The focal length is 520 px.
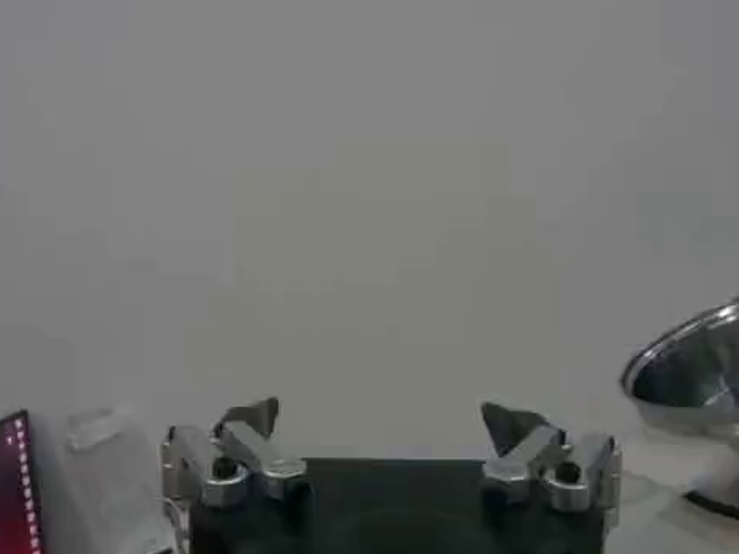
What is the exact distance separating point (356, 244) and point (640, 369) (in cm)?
35.1

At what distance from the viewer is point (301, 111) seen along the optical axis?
65.9 centimetres

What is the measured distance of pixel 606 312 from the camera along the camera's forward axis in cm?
67.4

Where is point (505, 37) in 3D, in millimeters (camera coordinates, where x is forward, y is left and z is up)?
(654, -169, 298)

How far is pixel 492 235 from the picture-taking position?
667mm

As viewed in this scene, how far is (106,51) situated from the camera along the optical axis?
661 millimetres

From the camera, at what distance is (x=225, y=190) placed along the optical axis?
0.672 metres

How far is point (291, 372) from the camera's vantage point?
0.689 meters

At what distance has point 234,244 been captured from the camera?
679mm

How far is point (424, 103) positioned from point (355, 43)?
11.5cm

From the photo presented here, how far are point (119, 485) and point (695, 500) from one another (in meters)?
0.671

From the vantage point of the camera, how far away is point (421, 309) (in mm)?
674

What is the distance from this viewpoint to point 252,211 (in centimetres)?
67.3

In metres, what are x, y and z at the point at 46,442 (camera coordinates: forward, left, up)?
(0.732, 0.465, -0.238)

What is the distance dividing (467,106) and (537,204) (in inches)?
5.97

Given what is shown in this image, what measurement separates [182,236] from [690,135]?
66.4 cm

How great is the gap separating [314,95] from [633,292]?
1.565ft

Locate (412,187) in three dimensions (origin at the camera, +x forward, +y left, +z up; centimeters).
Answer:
(66.4, -5.4, 11.3)
